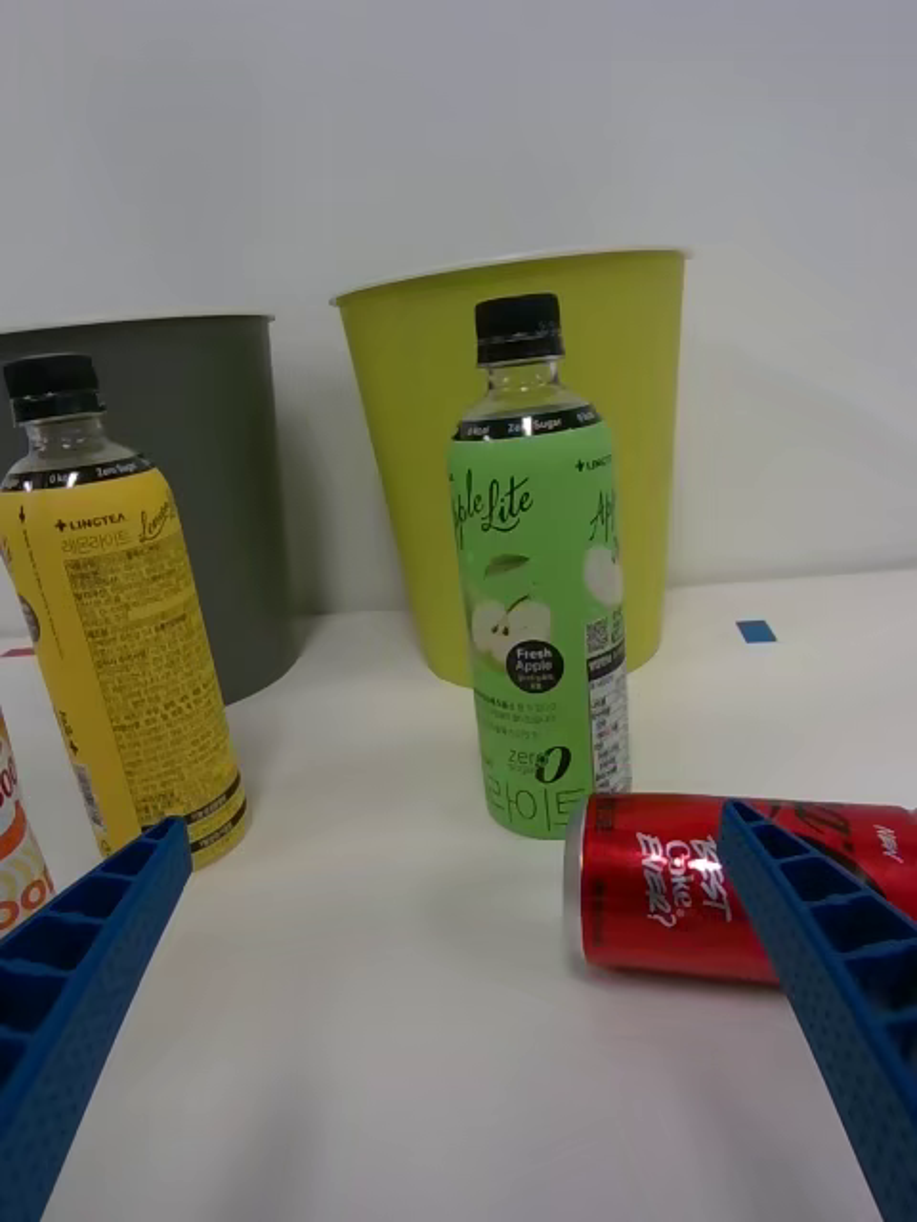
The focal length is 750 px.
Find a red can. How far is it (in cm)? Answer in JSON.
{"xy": [629, 881], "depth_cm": 21.6}
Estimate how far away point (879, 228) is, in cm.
49.8
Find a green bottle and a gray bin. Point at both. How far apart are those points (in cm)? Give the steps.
Green bottle: pixel (533, 485), depth: about 25.6 cm
Gray bin: pixel (205, 405), depth: about 41.8 cm
Gap across the image: about 18.2 cm
Depth gap = 41.8 - 25.6 = 16.2 cm
Distance = sqrt(gap across the image^2 + depth gap^2) = sqrt(18.2^2 + 16.2^2) = 24.4 cm
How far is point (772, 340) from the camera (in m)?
0.530
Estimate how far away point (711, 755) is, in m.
0.355
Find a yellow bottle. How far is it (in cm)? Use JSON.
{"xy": [96, 558], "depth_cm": 26.5}
